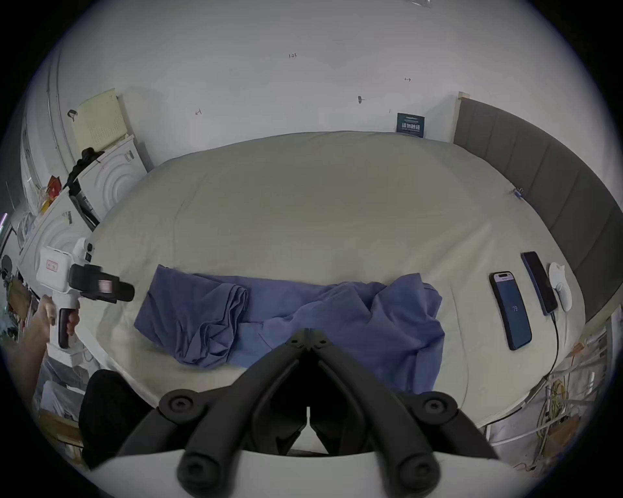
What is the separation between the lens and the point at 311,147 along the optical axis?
2.172ft

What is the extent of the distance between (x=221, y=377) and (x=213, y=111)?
1292 millimetres

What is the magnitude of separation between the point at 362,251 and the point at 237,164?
58.1 centimetres

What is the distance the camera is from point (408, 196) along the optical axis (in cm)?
38.6

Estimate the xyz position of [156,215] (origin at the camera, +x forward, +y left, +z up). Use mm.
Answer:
(452, 504, 109)

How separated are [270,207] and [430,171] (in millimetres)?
499

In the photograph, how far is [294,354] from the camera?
0.07 m

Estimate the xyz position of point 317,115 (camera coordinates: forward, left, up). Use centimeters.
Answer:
(85.3, -3.0, 74.9)

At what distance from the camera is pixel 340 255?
11.55 inches

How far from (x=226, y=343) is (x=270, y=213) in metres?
0.27

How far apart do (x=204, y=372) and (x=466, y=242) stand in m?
0.50

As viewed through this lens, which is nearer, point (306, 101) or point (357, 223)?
point (357, 223)

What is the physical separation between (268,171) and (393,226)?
405 mm

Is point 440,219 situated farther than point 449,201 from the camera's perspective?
No

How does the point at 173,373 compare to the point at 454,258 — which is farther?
the point at 454,258

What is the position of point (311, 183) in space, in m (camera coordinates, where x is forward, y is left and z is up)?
(0.451, 0.002, 0.167)

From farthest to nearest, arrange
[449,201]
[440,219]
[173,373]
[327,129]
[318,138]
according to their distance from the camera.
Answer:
[327,129] → [318,138] → [449,201] → [440,219] → [173,373]

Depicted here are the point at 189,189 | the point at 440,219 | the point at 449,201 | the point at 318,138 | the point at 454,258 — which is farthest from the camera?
the point at 318,138

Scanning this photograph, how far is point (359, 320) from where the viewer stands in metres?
0.17

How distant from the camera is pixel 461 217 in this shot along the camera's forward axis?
0.33 metres

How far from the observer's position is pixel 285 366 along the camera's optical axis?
0.216ft

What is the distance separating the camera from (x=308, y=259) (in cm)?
29.5

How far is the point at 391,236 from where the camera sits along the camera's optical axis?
0.31 meters
